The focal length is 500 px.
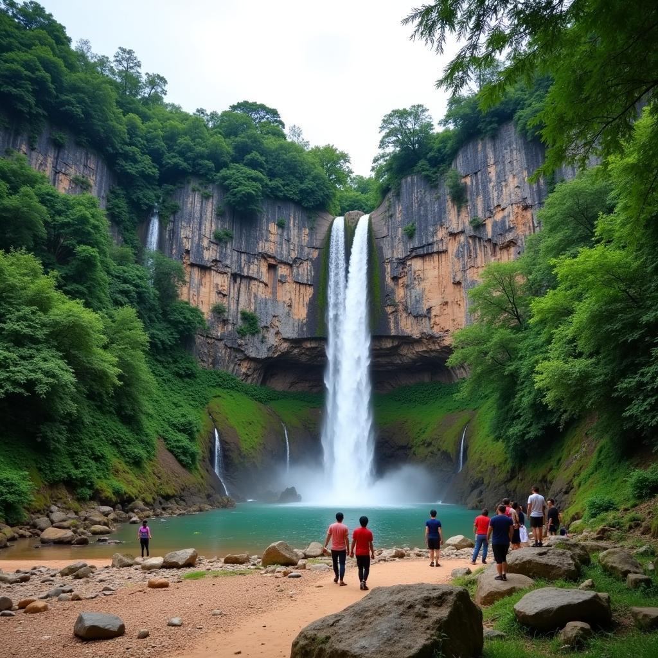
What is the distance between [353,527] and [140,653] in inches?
572

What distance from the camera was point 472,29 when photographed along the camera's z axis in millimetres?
4961

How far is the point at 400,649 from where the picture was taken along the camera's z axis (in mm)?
4016

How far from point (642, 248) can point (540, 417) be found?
10.4 m

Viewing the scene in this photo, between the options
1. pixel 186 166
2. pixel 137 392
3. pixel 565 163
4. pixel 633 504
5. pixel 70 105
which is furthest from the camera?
pixel 186 166

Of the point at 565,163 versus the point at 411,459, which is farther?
the point at 411,459

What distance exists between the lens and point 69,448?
844 inches

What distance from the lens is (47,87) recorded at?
36469mm

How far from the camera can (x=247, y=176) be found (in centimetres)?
4691

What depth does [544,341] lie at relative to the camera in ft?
69.8

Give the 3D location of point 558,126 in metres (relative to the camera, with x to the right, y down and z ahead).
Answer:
(2.32, -2.04, 5.09)

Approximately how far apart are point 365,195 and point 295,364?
83.9 feet

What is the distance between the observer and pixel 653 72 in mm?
4574

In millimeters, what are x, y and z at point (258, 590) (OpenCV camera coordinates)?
(-1208, 4484, 8641)

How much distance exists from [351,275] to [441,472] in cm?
1942

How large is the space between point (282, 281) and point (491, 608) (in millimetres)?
42491

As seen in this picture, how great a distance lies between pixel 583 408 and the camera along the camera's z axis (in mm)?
15828

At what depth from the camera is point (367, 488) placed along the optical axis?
37281mm

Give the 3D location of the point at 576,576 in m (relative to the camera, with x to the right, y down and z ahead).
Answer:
(3.34, 3.35, 6.81)

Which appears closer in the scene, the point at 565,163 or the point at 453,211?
the point at 565,163

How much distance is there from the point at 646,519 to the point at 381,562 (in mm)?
5702

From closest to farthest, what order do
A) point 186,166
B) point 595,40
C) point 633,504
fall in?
1. point 595,40
2. point 633,504
3. point 186,166

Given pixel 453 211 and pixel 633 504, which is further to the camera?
pixel 453 211
